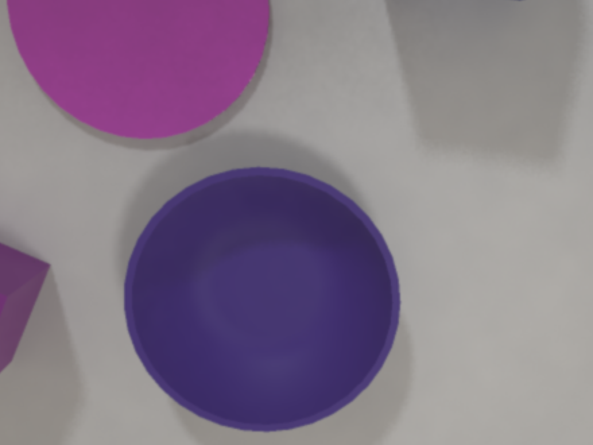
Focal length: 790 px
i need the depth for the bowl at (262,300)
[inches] 12 inches
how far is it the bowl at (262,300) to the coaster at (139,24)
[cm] 11 centimetres
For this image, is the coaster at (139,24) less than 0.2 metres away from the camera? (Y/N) N
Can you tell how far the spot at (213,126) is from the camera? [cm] 31 centimetres
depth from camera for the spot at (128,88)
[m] 0.30 metres
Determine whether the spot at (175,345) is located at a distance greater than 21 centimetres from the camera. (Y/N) Y
